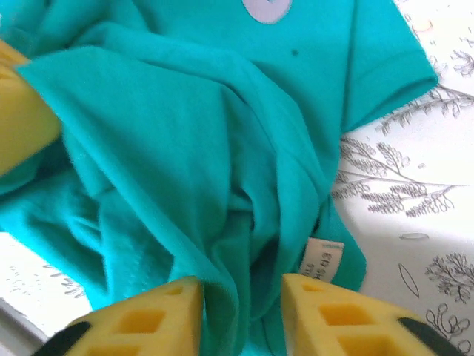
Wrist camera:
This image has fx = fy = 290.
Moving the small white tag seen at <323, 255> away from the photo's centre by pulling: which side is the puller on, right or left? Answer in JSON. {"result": "right"}
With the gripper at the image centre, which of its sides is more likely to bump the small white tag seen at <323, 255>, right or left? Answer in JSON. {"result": "right"}
